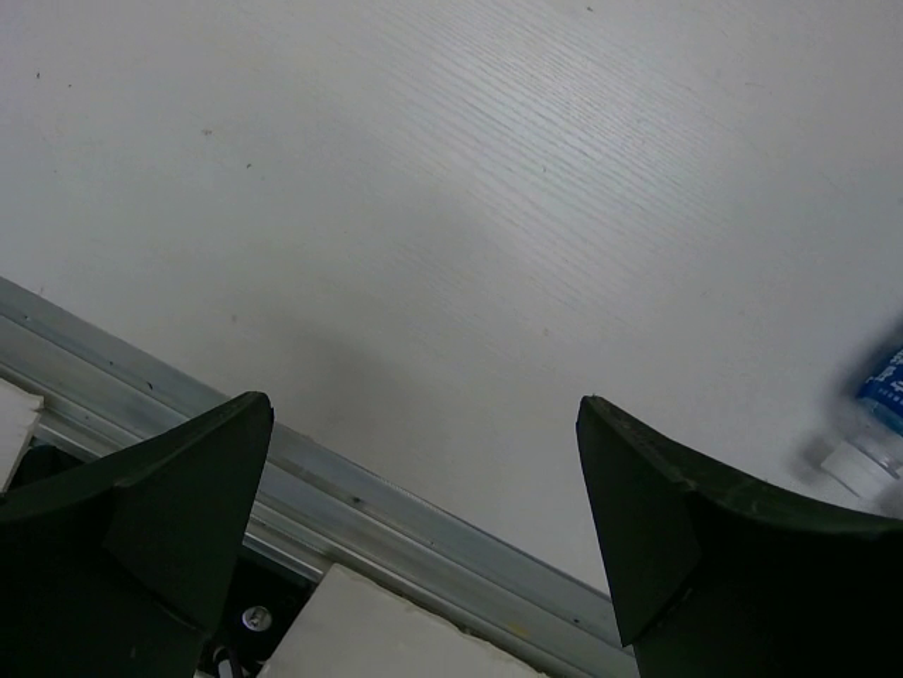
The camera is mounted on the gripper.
To be in line with the metal rail, the fingertips should slide 2.8 in left.
The left-right offset of the bottle with respect to the end effector is 11.0 in right.
The along-axis distance from the fingertips to the metal rail works out to 2.4 in.
Ignoring sideways offset, the bottle is ahead of the fingertips along the tool axis by 3.4 in.
